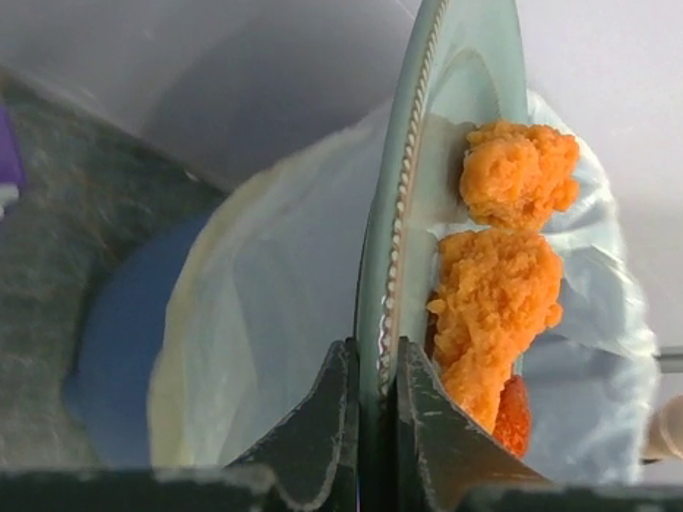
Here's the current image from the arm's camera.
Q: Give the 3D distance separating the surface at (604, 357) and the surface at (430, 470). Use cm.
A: approx. 32.2 cm
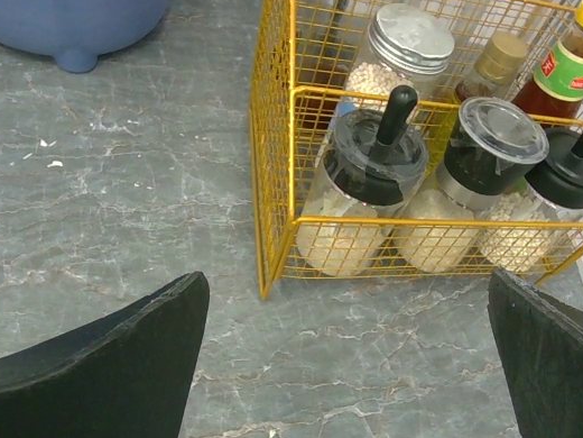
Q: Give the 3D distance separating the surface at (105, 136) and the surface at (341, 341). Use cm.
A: approx. 27.3 cm
